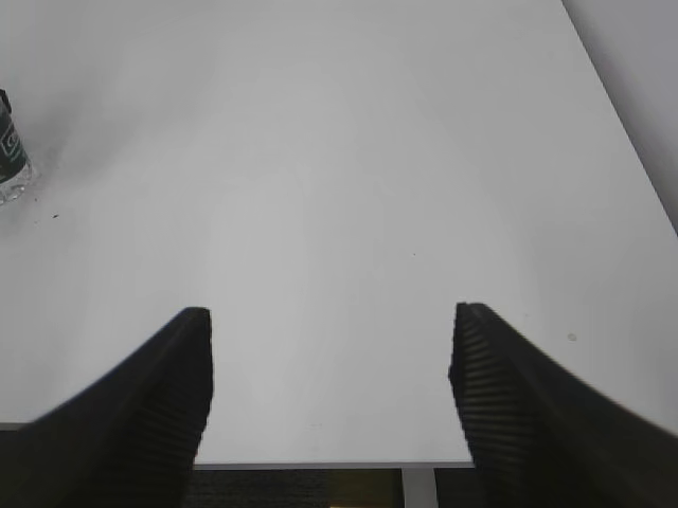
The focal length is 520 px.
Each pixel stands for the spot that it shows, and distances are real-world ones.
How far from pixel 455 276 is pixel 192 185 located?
23.2 cm

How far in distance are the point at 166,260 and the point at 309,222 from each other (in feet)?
0.379

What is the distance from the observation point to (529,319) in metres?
0.383

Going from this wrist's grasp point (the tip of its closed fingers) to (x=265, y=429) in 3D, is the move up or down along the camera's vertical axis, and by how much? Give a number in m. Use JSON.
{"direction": "down", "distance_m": 0.098}

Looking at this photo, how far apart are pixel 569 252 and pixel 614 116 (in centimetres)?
18.5

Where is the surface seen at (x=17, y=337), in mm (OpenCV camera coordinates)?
(-223, 70, 360)

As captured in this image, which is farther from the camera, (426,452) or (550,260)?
(550,260)

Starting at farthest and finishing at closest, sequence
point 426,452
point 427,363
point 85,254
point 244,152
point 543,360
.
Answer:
1. point 244,152
2. point 85,254
3. point 427,363
4. point 426,452
5. point 543,360

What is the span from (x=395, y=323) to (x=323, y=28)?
0.370 meters

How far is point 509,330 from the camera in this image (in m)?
0.103

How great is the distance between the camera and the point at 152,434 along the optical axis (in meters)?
0.085

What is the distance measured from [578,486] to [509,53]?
58.0cm

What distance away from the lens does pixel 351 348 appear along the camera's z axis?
0.365 metres

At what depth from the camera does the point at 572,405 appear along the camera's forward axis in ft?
0.255

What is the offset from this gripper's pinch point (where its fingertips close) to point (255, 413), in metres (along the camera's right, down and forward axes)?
(-0.054, 0.090, 0.216)

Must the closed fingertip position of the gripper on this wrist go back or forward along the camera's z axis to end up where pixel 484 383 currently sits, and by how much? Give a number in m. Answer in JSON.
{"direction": "back", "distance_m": 0.021}

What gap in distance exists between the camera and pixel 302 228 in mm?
424

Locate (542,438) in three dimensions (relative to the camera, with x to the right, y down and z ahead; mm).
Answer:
(29, 29, 75)

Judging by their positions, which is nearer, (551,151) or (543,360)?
(543,360)

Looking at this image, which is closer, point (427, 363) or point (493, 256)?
point (427, 363)

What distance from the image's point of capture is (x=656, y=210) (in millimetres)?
450

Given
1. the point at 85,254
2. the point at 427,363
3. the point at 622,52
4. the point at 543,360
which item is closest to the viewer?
the point at 543,360

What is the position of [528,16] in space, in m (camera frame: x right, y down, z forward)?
(0.220, -0.258, 0.618)

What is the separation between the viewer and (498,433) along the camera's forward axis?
0.094 meters

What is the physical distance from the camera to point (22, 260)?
1.299 feet

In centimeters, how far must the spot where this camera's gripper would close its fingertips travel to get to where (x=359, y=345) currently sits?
25.1

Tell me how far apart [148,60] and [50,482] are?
1.811 ft
